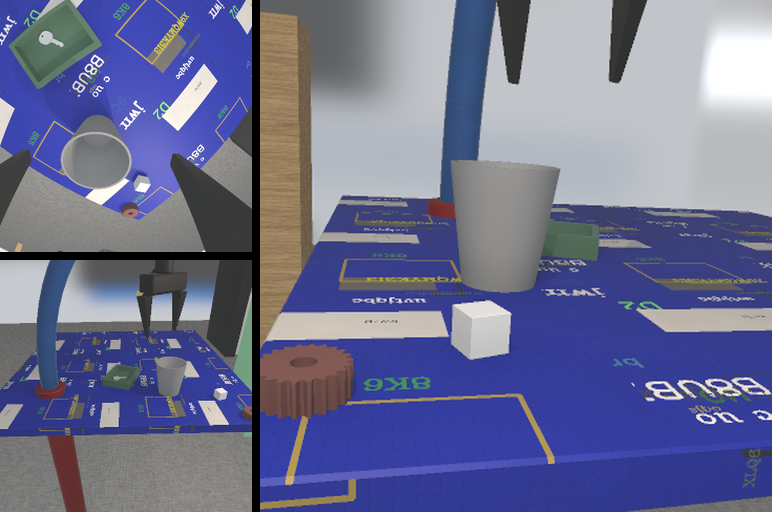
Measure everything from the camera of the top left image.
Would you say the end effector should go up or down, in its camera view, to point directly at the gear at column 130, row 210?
Down

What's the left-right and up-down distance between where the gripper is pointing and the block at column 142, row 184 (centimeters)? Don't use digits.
Eight centimetres to the right, sixteen centimetres down

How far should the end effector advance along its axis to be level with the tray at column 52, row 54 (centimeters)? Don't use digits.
Seventeen centimetres

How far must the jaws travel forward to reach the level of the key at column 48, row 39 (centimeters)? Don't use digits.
Sixteen centimetres

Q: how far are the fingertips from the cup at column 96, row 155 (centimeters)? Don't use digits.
Seventeen centimetres

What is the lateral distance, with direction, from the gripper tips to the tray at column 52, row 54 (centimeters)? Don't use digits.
Eight centimetres to the left

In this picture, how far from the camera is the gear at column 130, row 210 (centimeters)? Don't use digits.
Thirty-six centimetres

